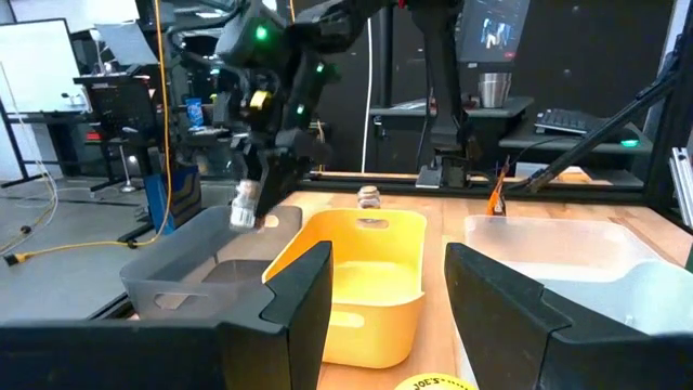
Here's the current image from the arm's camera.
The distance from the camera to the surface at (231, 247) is 0.53 m.
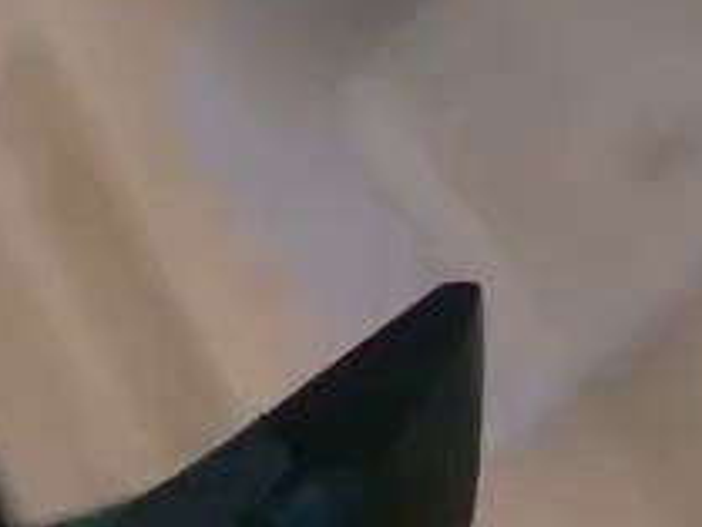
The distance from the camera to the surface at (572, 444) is 0.29 m.
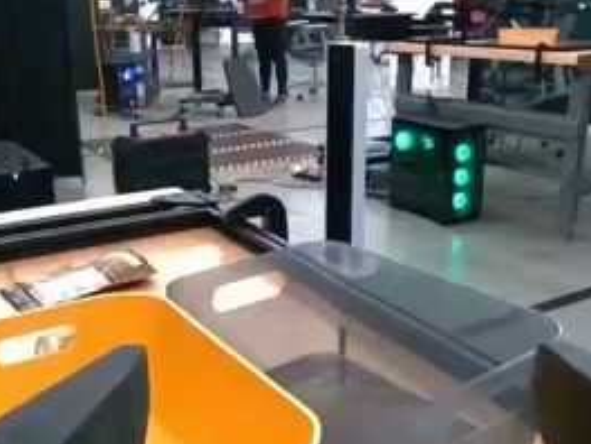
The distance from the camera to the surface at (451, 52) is 3.28 m.
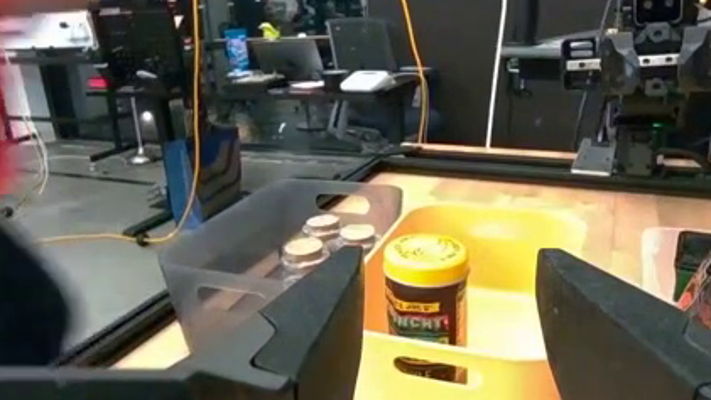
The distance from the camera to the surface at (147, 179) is 3.76 m.
